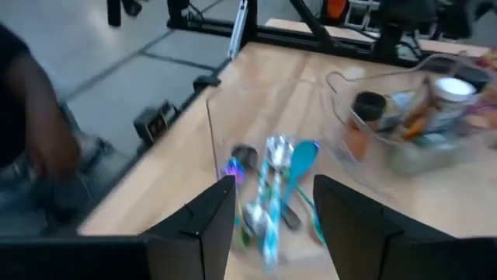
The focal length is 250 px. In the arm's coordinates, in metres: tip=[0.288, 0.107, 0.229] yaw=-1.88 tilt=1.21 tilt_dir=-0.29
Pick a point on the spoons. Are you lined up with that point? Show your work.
Spoons: at (276, 204)
Spot straight below the gripper: below the image
Gap right in the image ~ 0.013 m
Gap up in the image ~ 0.131 m
Image right, in the arm's axes = (cos(yaw), sin(yaw)) = (cos(-1.88), sin(-1.88)) = (-0.304, -0.953)
Image up, in the arm's axes = (-sin(yaw), cos(yaw)) = (0.953, -0.304)
Move = gap right * image right + gap up * image up = 0.013 * (-0.304, -0.953) + 0.131 * (0.953, -0.304) = (0.121, -0.052) m
Target = tip + move = (0.288, 0.107) + (0.121, -0.052) = (0.409, 0.055) m
Length of the move = sqrt(0.121**2 + (-0.052)**2) = 0.132 m
Lined up (within 0.02 m)? 0.132 >= 0.02, so no
